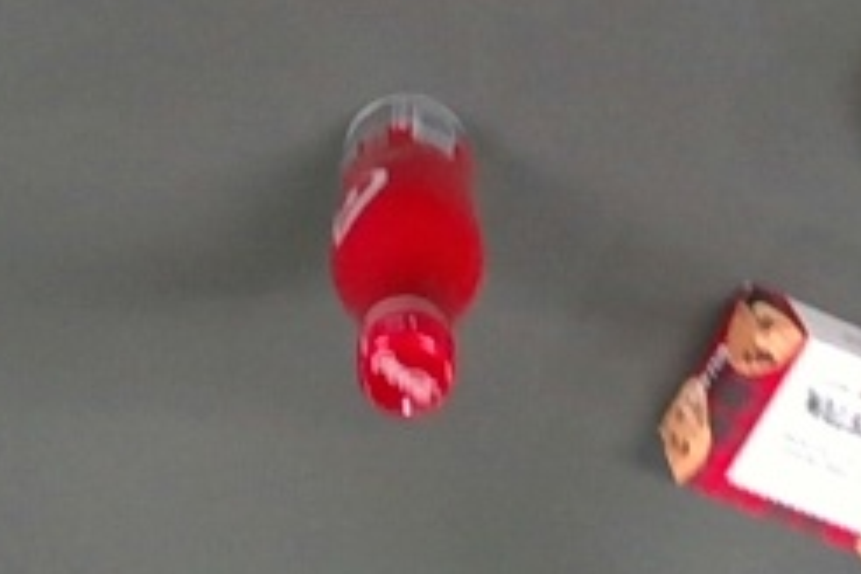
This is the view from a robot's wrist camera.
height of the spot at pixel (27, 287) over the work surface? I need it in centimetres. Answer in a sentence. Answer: The spot at pixel (27, 287) is 0.0 centimeters above the work surface.
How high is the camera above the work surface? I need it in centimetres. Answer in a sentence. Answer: The camera is 52.9 centimeters above the work surface.
